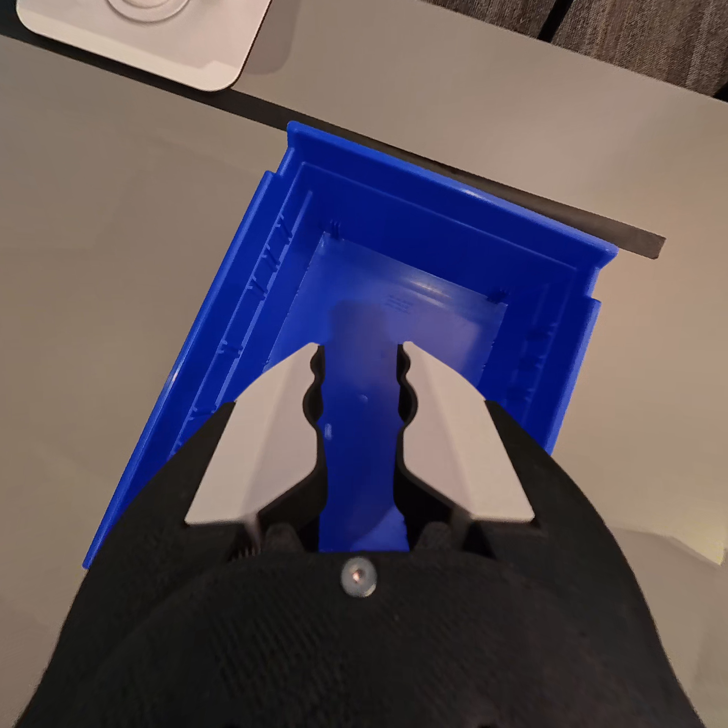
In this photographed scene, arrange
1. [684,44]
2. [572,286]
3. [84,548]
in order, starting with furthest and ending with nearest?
[684,44]
[84,548]
[572,286]

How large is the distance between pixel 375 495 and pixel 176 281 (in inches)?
10.32

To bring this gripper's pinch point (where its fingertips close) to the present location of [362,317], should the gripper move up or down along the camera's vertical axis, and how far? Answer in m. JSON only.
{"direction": "up", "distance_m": 0.035}

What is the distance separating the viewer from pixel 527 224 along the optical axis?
18.7 centimetres

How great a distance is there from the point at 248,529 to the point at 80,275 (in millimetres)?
340

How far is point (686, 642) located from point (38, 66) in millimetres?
787

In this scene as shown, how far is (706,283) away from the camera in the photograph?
28.6cm

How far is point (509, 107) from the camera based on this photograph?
0.299 meters

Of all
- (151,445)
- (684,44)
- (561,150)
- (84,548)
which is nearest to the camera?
(151,445)

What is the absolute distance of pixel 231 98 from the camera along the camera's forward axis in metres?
0.296

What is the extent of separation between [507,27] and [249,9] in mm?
1339

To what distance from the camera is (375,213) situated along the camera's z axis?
9.13 inches

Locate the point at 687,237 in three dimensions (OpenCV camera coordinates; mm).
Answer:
(307, -120, 290)

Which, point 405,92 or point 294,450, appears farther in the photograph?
point 405,92

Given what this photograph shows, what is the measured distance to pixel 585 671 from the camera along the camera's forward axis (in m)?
0.041

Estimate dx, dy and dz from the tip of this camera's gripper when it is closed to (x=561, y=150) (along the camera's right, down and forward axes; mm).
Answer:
(193, -200, 150)

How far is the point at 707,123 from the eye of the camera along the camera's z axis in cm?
30.0

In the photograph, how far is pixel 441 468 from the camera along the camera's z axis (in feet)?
0.241

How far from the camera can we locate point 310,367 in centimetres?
11.2

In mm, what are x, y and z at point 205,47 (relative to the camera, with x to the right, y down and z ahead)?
(-153, -306, 295)

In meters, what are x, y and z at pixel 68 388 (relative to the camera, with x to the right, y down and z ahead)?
(-0.262, 0.022, 0.270)

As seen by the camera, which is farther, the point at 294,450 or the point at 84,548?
the point at 84,548

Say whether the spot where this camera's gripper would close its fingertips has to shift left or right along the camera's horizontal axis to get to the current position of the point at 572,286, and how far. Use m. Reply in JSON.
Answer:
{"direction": "right", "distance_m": 0.139}

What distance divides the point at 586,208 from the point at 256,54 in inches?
13.94

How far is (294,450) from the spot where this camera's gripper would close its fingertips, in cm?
7.5

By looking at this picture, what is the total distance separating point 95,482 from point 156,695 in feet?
1.019
